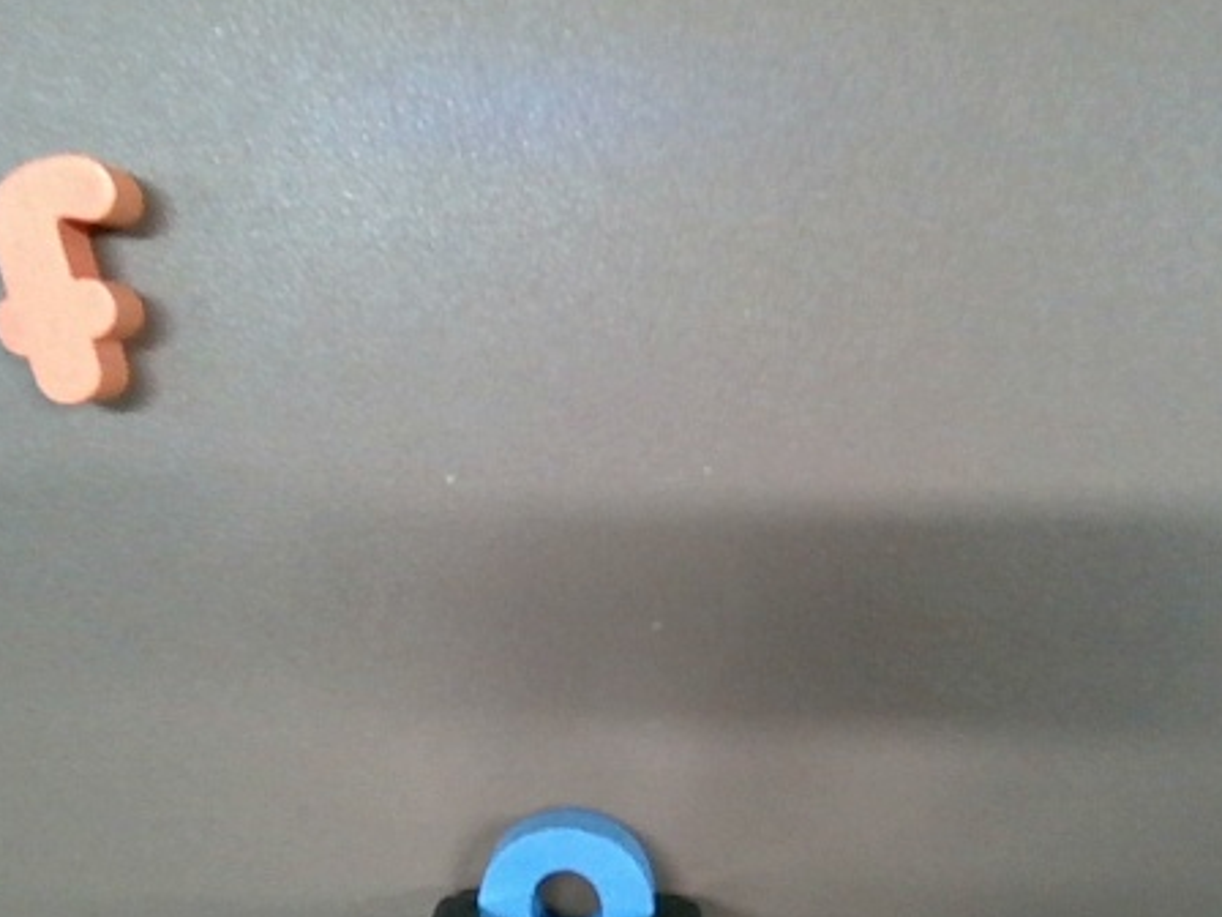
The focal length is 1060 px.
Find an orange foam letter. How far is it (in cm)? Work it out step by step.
Position in the image: (64, 317)
Edges: (66, 156), (66, 402)
Apparent size = 402 - 156 = 246 px
True size ≈ 3.1 cm
Distance from the camera = focal length × true size / apparent size = 1060 × 3.1 / 246 = 13.4 cm
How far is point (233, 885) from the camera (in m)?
0.160
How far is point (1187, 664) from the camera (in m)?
0.145
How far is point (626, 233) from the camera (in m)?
0.139
